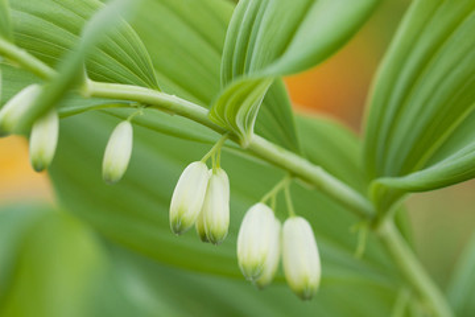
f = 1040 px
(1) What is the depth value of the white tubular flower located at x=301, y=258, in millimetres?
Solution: 240
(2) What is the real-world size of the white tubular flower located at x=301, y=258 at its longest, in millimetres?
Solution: 19
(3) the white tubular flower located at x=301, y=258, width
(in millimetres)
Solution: 8
